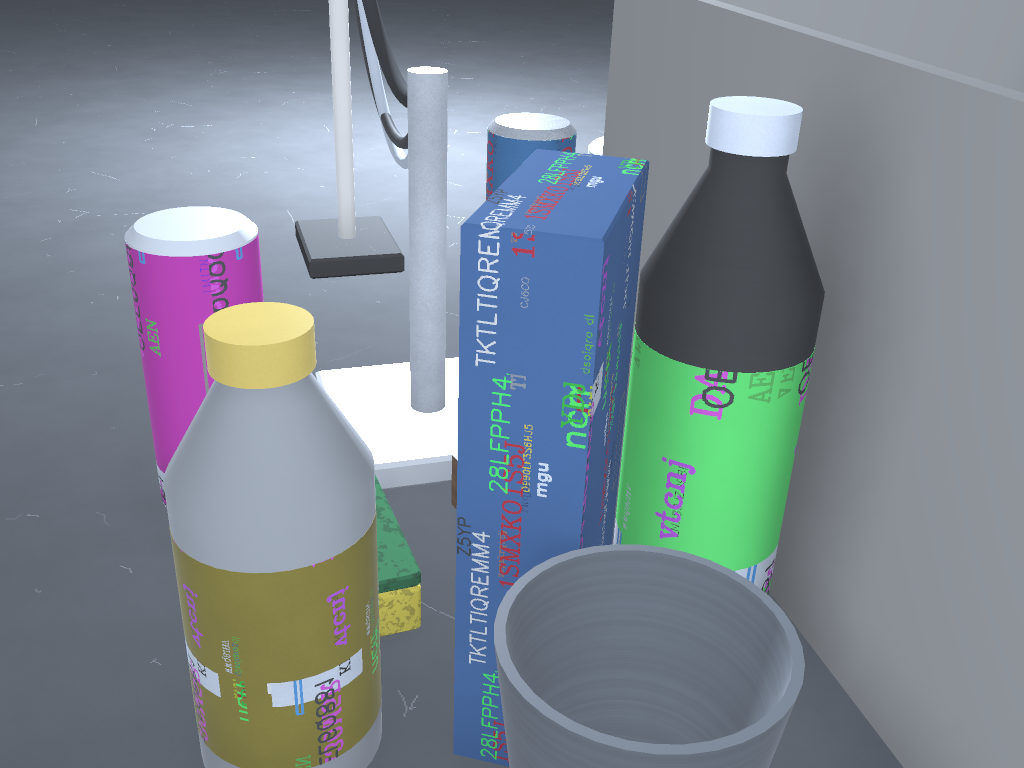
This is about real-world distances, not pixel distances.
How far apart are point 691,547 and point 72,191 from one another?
2.368ft

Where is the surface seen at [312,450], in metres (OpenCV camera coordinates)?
(-0.056, 0.019, 0.287)

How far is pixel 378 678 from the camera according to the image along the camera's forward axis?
1.120 feet

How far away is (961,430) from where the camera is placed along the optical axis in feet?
1.013

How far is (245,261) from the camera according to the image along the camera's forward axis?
1.377 feet

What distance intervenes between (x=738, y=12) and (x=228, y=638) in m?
0.310

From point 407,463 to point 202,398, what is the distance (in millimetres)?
104

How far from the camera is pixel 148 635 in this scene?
39.8cm

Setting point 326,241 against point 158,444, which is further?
point 326,241

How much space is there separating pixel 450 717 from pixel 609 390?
0.452 ft

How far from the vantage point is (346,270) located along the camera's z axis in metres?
0.737

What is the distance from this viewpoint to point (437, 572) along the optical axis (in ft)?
1.442

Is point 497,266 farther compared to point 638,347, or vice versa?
point 638,347

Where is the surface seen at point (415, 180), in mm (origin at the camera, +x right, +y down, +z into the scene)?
(-45, -95, 479)

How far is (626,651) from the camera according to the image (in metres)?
0.309

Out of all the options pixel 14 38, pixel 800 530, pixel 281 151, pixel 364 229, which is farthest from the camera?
pixel 14 38

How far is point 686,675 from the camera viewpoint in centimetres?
30.5
